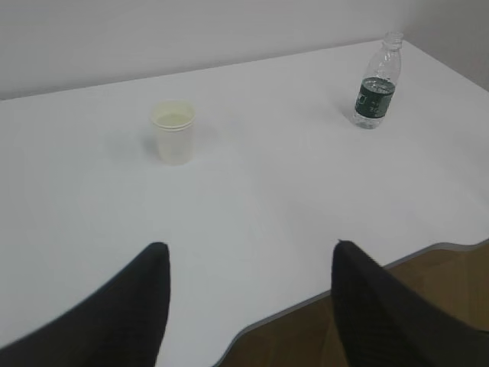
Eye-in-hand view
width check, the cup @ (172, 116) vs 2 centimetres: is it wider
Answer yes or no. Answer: yes
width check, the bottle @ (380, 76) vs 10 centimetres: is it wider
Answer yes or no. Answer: no
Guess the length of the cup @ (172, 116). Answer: ~10.3 centimetres
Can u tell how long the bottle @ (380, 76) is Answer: ~16.9 centimetres
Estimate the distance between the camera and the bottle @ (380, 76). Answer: ~65.2 centimetres
